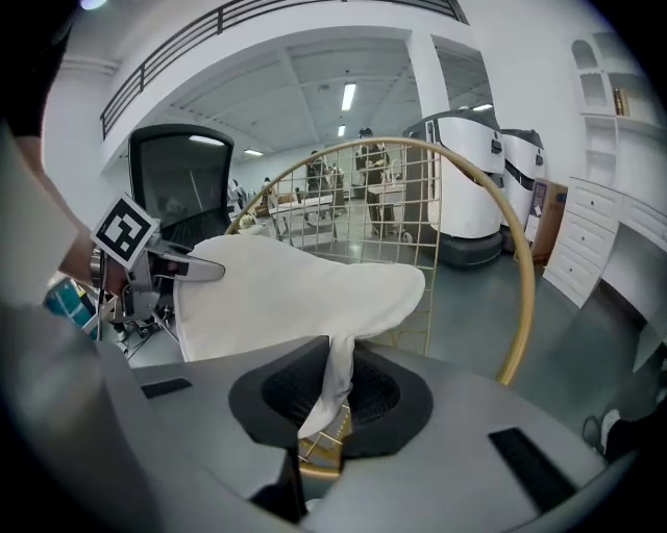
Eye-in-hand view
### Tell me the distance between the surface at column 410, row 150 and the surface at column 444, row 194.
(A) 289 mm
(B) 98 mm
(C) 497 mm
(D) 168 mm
(C) 497 mm

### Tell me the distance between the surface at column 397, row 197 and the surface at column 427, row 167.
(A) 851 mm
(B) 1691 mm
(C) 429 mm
(A) 851 mm

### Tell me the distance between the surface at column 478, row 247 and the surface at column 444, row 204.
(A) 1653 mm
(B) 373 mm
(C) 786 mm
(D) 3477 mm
(B) 373 mm

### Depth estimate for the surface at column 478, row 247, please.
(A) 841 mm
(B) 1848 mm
(A) 841 mm

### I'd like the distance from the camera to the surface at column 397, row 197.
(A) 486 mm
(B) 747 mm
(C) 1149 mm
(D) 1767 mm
(D) 1767 mm

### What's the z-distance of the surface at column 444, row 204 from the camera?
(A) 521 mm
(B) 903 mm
(B) 903 mm

